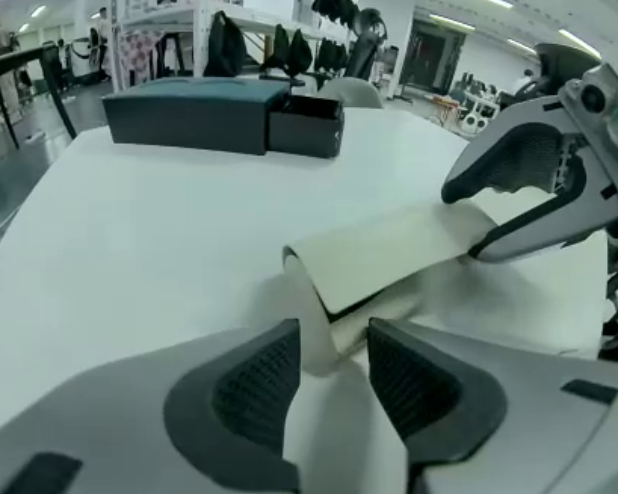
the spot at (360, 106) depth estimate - 94 centimetres.
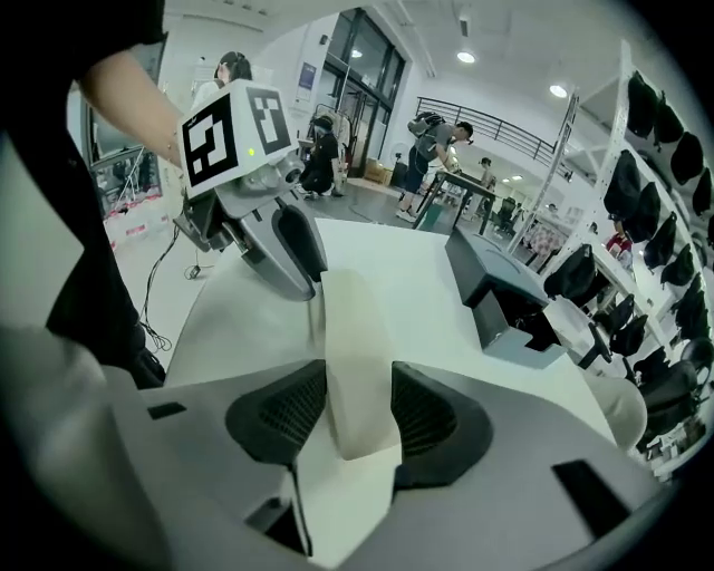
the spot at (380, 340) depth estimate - 17 centimetres.
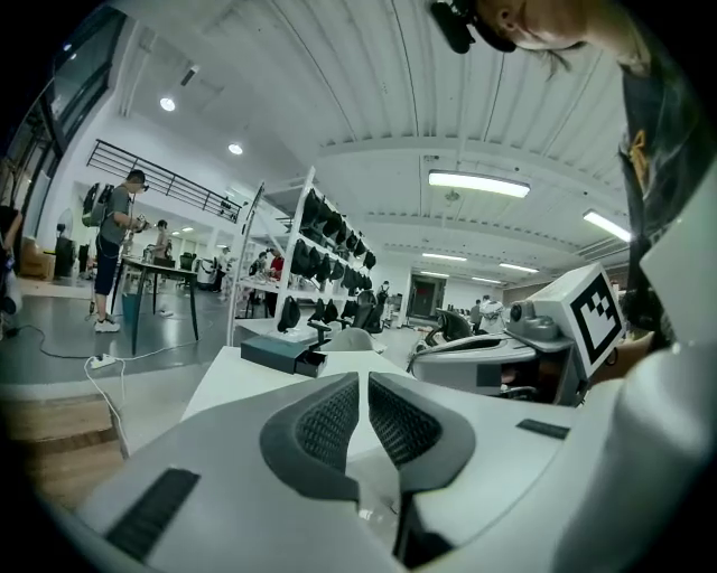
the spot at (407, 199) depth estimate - 280 centimetres.
